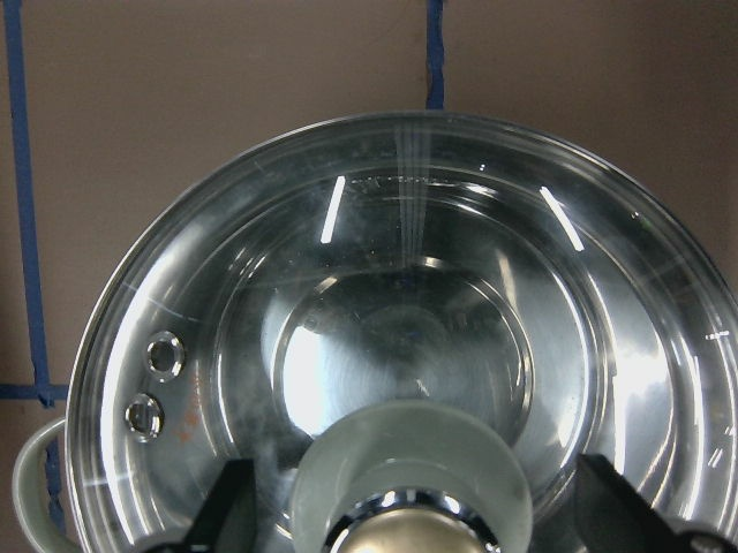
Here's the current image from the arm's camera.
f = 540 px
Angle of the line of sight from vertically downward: 7°
